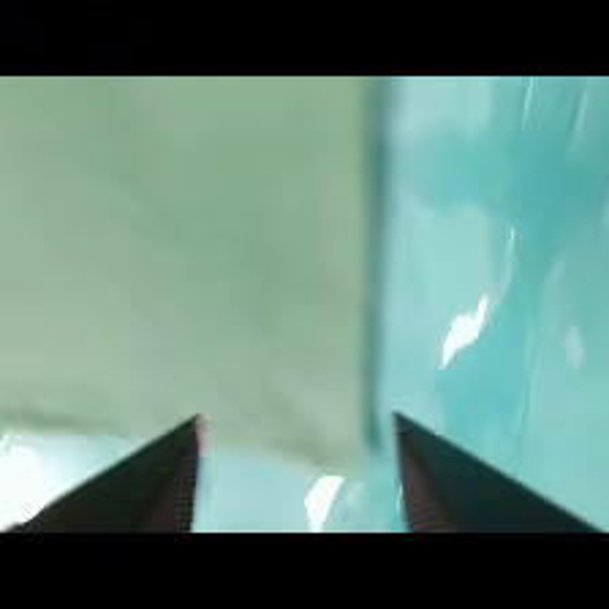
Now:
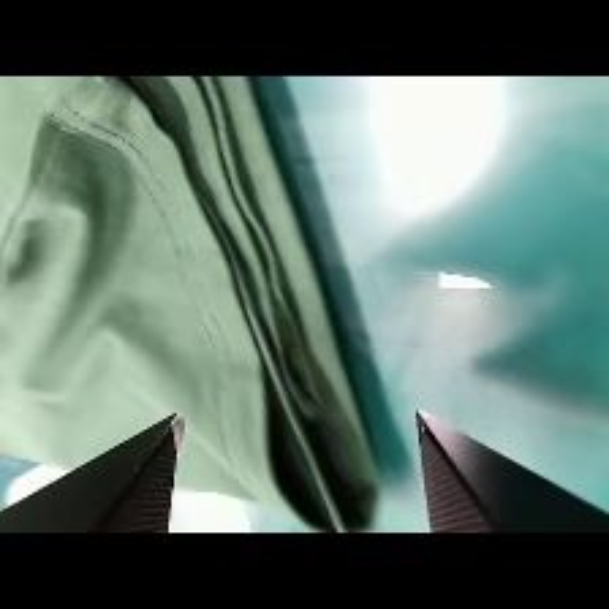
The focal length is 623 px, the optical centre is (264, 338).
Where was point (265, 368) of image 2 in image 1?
moved
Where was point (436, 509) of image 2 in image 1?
on the gripper
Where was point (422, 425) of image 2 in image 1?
on the gripper
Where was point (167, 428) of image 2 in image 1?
on the gripper
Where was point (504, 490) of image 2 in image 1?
on the gripper
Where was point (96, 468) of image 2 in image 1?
on the gripper
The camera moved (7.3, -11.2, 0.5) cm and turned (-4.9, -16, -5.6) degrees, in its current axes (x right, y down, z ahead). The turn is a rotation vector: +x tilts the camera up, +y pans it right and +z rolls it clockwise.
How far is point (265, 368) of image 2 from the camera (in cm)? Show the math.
Same point in image 1: it moved, so can't triangulate
Estimated depth ≈ 20.6 cm
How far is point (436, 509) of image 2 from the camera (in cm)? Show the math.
Same point in image 1: it moves with the camera, so can't triangulate
Estimated depth ≈ 15.0 cm
